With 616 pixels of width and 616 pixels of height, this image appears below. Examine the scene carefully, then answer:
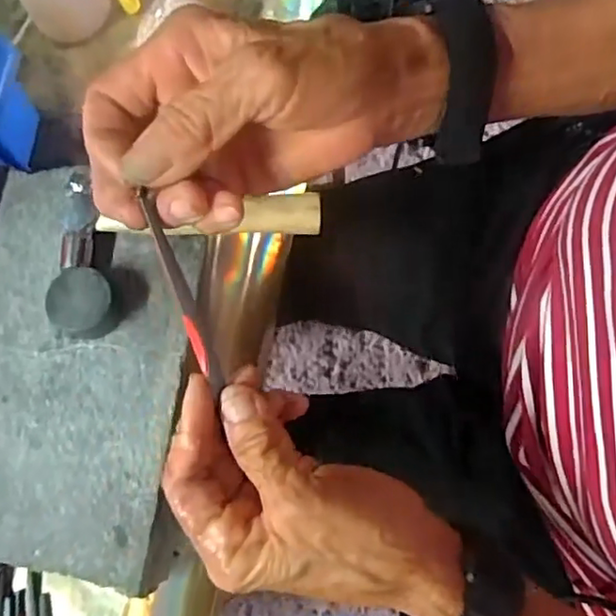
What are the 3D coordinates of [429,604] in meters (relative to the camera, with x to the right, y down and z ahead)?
(0.044, 0.109, 0.220)

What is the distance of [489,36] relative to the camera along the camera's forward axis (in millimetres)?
256

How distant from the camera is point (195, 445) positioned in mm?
232

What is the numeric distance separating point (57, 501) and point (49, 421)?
0.146ft

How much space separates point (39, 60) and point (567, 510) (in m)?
0.47

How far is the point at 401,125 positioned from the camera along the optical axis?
0.830 ft

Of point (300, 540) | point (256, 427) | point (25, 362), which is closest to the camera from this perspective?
point (300, 540)

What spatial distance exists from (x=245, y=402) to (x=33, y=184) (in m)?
0.23

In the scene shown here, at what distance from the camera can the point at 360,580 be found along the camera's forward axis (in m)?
0.21

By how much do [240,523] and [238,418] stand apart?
39mm

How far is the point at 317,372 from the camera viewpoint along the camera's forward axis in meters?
0.94

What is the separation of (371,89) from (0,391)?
26.5 centimetres

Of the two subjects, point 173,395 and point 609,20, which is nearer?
point 609,20

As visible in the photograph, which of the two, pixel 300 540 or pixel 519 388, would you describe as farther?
pixel 519 388

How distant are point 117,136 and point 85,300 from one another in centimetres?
14.5

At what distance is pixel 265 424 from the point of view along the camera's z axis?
23.7 centimetres

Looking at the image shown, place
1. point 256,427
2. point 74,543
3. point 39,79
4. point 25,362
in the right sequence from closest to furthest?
point 256,427, point 74,543, point 25,362, point 39,79

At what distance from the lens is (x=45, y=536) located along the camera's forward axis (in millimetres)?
322

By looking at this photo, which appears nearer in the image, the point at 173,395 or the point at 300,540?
the point at 300,540

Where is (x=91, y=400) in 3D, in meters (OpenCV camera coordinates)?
(-0.122, 0.052, 0.344)

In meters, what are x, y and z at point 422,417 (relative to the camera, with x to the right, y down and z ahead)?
(0.085, 0.081, 0.453)

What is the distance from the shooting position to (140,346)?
350mm

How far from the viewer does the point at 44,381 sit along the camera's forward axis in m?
0.35
